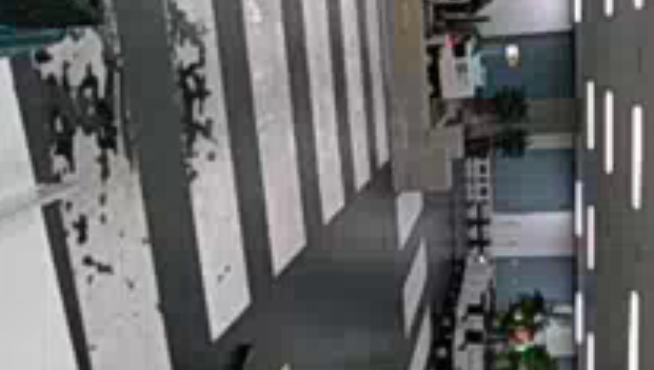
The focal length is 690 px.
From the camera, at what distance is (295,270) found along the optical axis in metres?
3.607

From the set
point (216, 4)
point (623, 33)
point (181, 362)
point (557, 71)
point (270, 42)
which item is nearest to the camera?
point (181, 362)

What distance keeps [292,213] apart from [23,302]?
3039mm

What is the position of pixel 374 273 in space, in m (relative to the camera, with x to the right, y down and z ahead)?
(0.398, 0.736, 5.638)

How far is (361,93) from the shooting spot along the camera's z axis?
5.350 m

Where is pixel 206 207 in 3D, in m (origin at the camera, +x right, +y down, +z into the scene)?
(-0.447, 0.086, 2.604)

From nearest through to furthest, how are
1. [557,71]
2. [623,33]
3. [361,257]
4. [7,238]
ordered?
[7,238] → [361,257] → [623,33] → [557,71]

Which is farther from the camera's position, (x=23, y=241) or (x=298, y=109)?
(x=298, y=109)

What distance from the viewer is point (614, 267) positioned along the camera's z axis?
9.572 m

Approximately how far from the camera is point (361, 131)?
5295 millimetres

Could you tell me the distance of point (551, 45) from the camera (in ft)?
42.891

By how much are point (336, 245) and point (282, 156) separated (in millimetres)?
1131

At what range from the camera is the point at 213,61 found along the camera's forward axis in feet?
8.972

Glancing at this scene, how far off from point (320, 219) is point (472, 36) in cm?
607.1

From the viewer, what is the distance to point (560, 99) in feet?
43.200

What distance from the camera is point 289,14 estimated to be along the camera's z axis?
368.0 cm

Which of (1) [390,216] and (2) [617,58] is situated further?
(2) [617,58]

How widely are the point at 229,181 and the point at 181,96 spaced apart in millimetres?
485

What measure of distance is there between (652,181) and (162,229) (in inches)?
254.92

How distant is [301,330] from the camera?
3642 millimetres

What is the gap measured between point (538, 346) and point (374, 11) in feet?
20.870

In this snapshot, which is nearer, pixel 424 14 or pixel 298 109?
pixel 298 109

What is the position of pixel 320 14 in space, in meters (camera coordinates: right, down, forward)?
(-0.032, -1.047, 4.285)
